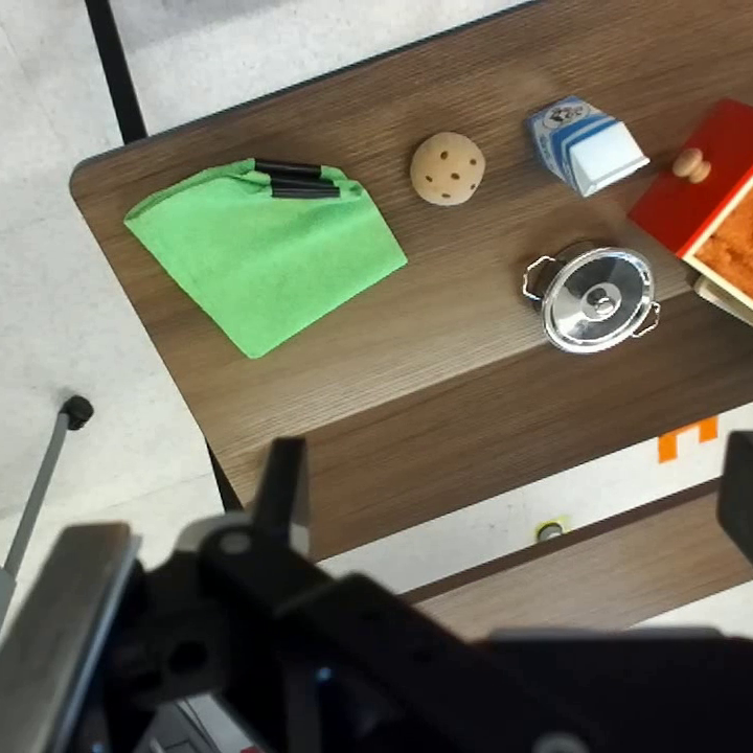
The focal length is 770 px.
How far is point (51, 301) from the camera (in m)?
1.303
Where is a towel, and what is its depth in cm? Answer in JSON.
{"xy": [264, 251], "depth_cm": 57.4}
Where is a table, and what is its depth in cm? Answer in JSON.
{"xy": [462, 282], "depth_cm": 62.9}
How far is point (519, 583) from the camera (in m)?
0.809
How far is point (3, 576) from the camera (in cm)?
96.3
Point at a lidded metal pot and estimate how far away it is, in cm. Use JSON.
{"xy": [597, 301], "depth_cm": 62.5}
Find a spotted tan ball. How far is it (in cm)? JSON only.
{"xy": [448, 168], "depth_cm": 50.9}
